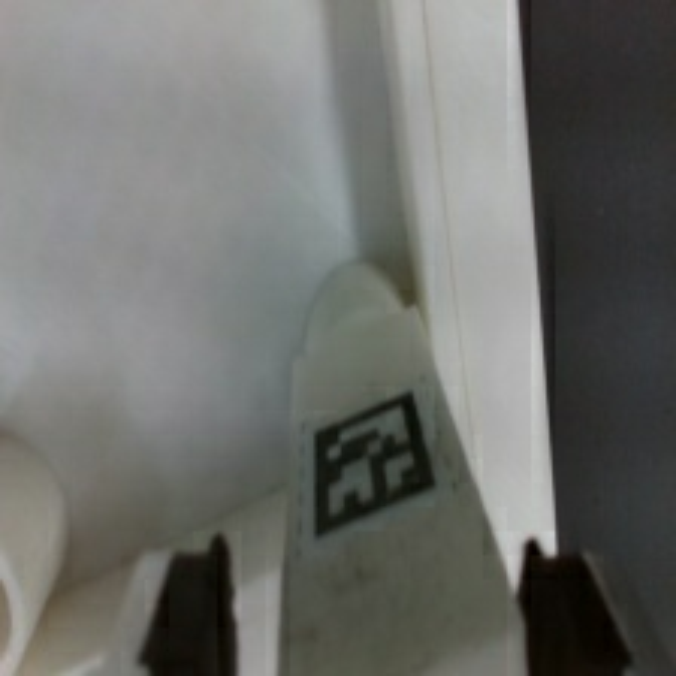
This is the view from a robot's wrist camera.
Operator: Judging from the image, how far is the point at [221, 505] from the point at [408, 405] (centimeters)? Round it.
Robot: 9 cm
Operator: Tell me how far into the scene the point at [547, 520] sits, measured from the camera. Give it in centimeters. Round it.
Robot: 13 cm
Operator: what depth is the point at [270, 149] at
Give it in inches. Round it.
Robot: 5 in
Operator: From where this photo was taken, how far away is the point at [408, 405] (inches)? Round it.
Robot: 4 in
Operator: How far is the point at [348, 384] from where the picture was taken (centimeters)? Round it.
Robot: 10 cm
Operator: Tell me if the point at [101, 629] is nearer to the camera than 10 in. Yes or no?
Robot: yes
